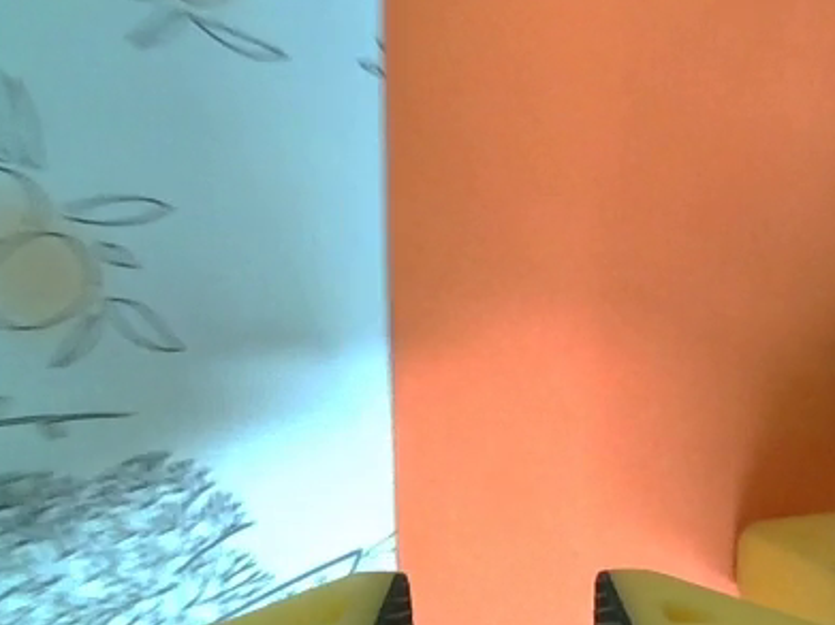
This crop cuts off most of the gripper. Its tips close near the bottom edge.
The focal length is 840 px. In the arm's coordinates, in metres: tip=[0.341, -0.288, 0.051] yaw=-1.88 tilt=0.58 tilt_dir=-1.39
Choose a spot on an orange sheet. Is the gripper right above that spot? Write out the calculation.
Orange sheet: pixel (643, 152)
Going straight down, the gripper lands at: (377, 491)
Error right in the picture ≈ 0.045 m
Error up in the picture ≈ 0.049 m
Picture right, in the arm's axes = (cos(yaw), sin(yaw)) = (cos(-1.88), sin(-1.88)) = (-0.304, -0.953)
Picture up, in the arm's axes = (-sin(yaw), cos(yaw)) = (0.953, -0.304)
Move = error right × picture right + error up × picture up = 0.045 × (-0.304, -0.953) + 0.049 × (0.953, -0.304) = (0.033, -0.058) m
Target = tip + move = (0.341, -0.288) + (0.033, -0.058) = (0.374, -0.346) m
Distance to move = √(0.033² + (-0.058)²) = 0.067 m
Lined up (within 0.02 m)? 0.067 ≥ 0.02, so no
